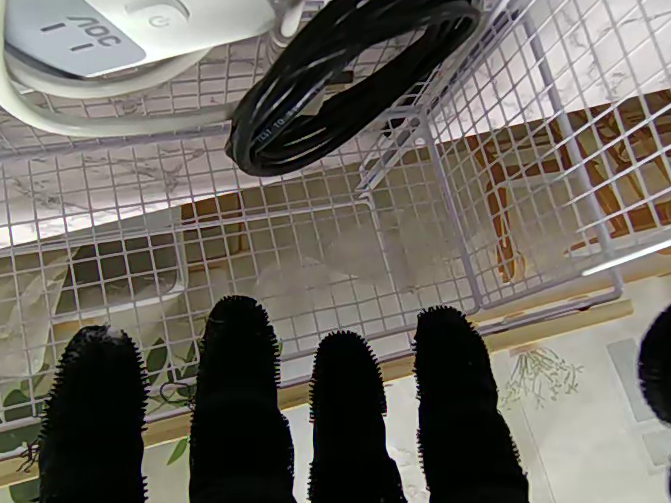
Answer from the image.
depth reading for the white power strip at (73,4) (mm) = 151
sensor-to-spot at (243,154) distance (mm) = 207
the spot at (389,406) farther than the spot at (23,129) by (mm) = 325
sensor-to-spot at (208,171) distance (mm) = 443
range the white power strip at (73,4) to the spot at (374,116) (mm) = 167
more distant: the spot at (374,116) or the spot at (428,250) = spot at (428,250)
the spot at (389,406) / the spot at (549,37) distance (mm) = 441
